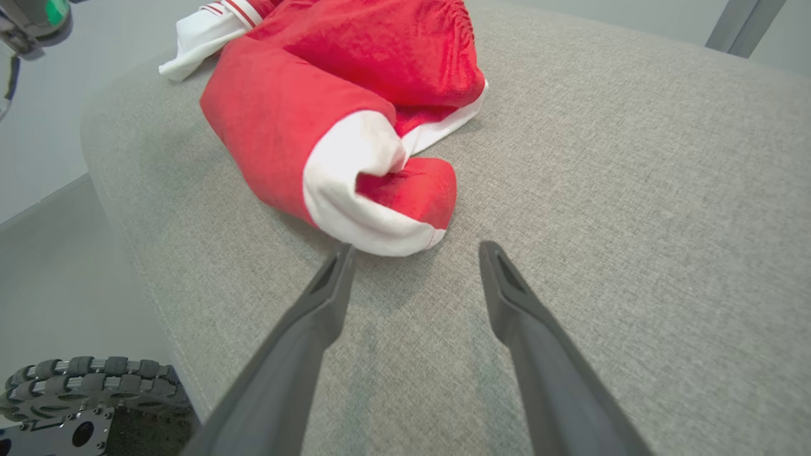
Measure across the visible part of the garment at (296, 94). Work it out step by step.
Actual size ≈ 14.2 cm
Endpoints: (214, 73), (446, 135)
Apparent size = √((446 − 214)² + (135 − 73)²) = 240 px
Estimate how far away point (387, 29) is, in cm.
17.0
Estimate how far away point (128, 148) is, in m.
0.281
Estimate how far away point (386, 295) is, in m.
0.143
